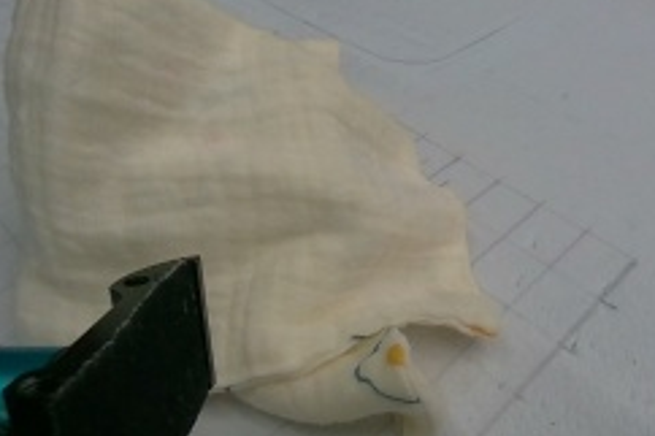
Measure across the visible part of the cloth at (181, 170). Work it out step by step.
Physical span: about 12.9 cm
Endpoints: (11, 120), (467, 256)
Span in the image = sqrt((467 - 11)^2 + (256 - 120)^2) = 476 px
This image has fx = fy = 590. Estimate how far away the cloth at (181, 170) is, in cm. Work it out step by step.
Distance from the camera = focal length * physical span / span in the image = 590 * 12.9 / 476 = 16.0 cm
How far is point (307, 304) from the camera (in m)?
0.16
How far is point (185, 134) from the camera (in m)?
0.16
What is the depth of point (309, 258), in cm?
16.0
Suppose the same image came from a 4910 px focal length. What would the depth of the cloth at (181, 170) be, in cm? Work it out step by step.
Distance from the camera = focal length * physical span / span in the image = 4910 * 12.9 / 476 = 133.1 cm
